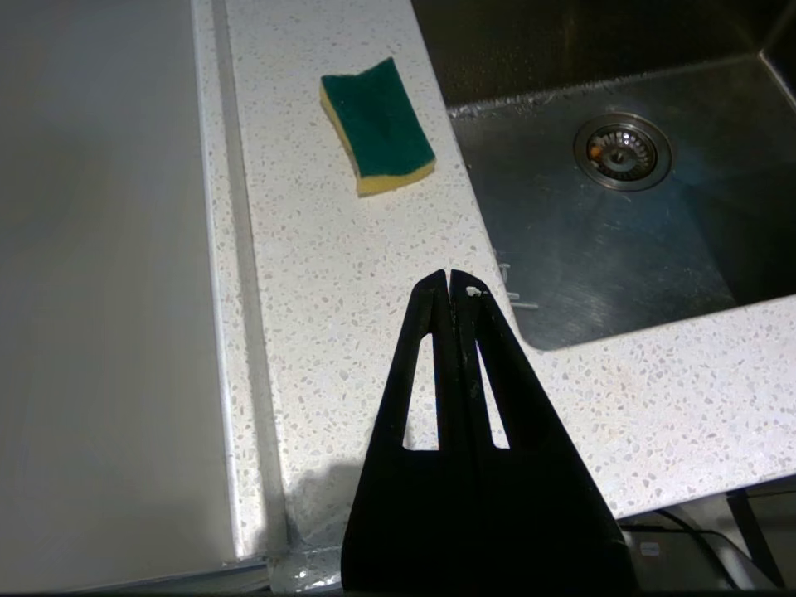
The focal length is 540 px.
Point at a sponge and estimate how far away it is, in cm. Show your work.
Location: (366, 104)
Edges: (341, 140), (413, 110)
Apparent span = sqrt((413 - 341)**2 + (140 - 110)**2) = 78 px
Actual span ~ 5.5 cm
Distance = focal length * actual span / apparent span = 540 * 5.5 / 78 = 38.1 cm
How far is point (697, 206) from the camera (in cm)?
65.3
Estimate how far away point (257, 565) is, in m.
0.26
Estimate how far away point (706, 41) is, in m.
0.70
